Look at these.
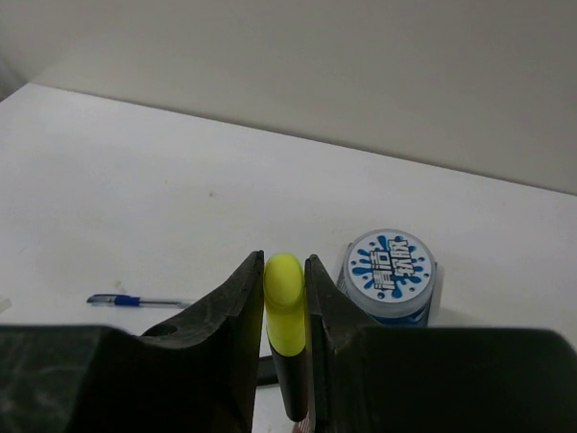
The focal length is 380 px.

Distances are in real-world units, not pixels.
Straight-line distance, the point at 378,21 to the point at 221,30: 20.9 centimetres.
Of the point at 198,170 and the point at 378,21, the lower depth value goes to the point at 378,21.
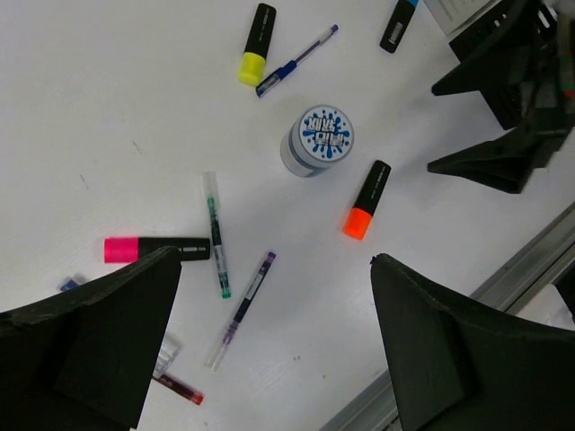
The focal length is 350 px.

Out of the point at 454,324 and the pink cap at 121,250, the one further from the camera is the pink cap at 121,250.
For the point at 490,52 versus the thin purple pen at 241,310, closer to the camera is the point at 490,52.
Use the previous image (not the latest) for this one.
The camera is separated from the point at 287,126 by 57.1 centimetres.
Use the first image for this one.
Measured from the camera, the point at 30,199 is 57.9 centimetres away.
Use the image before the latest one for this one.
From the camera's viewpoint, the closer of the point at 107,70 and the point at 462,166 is the point at 462,166.
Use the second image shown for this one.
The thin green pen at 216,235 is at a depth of 38.8 centimetres.
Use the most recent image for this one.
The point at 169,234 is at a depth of 38.1 centimetres.
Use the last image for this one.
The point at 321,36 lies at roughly 45.5 centimetres from the camera.
